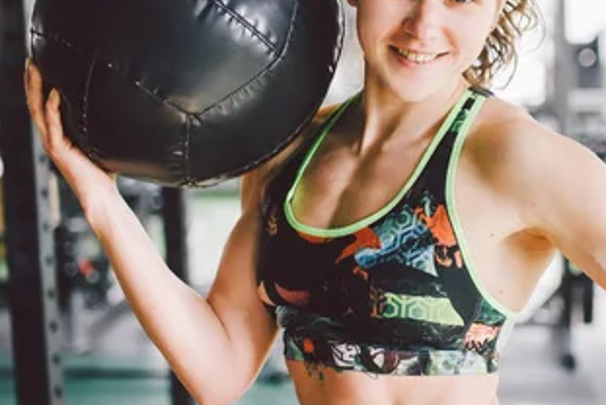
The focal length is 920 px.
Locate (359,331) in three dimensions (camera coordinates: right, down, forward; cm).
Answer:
(6, 14, 103)

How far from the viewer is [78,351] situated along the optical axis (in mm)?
4633

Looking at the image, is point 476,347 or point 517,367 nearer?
point 476,347

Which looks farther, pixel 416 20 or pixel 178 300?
pixel 178 300

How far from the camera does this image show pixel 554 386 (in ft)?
12.7

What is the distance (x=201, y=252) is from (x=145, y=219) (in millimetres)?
1305

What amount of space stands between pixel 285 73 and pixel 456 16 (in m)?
0.21

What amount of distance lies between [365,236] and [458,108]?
19 centimetres

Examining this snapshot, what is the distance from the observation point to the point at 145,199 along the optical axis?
202 inches

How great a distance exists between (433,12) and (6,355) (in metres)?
4.13

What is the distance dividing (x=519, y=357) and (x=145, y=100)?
359cm

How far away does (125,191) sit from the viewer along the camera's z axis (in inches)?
201

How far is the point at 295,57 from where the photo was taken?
1.08 m

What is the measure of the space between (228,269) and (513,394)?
9.27 ft

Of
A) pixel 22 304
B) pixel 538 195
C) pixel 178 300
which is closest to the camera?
pixel 538 195

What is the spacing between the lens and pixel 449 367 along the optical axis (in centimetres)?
102

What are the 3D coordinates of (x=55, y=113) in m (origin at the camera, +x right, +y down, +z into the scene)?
(-0.28, -0.10, 1.10)

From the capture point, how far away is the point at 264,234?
1159 millimetres

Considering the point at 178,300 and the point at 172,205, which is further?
the point at 172,205

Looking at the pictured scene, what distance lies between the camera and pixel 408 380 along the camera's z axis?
1045 millimetres

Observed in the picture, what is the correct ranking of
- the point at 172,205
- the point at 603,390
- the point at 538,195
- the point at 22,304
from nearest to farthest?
the point at 538,195, the point at 22,304, the point at 172,205, the point at 603,390

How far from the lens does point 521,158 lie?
978mm

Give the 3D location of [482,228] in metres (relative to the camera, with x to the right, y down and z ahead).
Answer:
(0.20, 0.03, 1.00)
